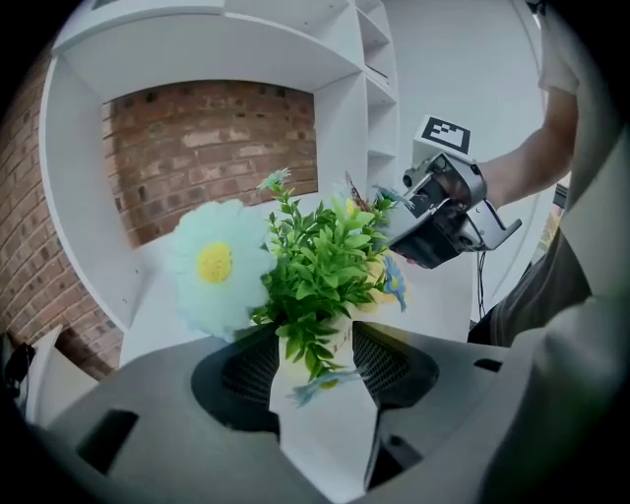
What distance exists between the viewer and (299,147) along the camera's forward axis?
0.574 m

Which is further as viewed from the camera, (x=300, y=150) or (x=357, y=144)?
(x=300, y=150)

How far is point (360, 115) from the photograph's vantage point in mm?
360

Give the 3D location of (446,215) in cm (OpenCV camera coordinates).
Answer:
(13.7, -3.8, 12.6)

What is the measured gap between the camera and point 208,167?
0.385 meters

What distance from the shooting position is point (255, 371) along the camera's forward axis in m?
0.061

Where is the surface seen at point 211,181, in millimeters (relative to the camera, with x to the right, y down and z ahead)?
(-352, -233, 409)

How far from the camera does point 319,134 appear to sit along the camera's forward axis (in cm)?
50.3

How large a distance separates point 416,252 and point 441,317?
0.401ft

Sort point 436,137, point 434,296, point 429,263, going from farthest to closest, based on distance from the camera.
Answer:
point 434,296 → point 429,263 → point 436,137

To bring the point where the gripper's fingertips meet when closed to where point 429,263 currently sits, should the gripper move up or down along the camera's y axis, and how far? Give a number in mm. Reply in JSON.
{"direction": "up", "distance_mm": 39}

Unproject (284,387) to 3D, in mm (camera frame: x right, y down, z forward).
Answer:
(-33, 140, 120)

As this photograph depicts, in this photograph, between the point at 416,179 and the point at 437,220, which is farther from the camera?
the point at 416,179

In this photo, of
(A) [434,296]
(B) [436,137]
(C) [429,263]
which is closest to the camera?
(B) [436,137]

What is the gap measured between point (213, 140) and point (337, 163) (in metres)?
0.440

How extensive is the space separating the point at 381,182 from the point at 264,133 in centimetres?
56.8

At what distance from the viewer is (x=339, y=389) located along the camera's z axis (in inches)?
4.65

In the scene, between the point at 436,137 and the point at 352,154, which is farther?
the point at 352,154

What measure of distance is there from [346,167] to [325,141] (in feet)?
0.491

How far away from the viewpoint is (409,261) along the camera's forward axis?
169 mm

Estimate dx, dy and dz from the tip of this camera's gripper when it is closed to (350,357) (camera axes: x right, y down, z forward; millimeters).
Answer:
(30, 67, 35)

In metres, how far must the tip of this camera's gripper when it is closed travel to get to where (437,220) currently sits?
0.152

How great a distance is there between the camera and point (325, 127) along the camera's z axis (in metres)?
0.468

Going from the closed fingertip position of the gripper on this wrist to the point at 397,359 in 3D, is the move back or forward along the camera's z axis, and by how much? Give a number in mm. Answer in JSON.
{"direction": "back", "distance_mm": 58}

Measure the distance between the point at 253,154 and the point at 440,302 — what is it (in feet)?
2.223

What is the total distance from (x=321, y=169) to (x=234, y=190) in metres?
0.352

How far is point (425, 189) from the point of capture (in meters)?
0.122
